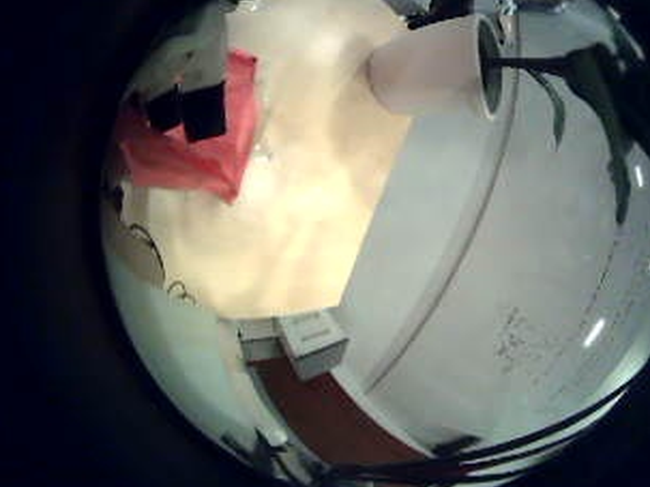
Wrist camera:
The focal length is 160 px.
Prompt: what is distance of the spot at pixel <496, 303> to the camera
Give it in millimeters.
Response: 386 mm

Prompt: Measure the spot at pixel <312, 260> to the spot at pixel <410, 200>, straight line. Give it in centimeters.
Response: 64.0 cm

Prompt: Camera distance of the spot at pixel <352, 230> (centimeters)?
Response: 38.6 cm

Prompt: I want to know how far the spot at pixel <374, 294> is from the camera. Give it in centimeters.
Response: 99.0 cm

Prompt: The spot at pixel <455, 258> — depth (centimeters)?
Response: 54.7 cm

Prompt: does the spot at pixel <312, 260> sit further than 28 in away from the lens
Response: No

